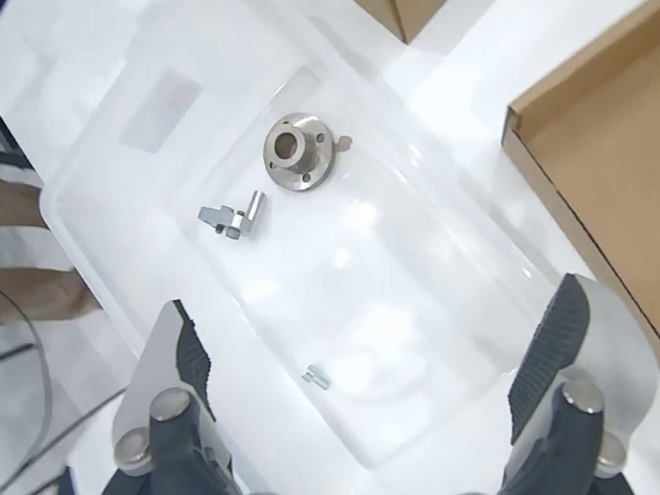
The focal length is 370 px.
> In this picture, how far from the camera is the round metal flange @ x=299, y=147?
10.3 in
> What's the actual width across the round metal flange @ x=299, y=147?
2.1 in
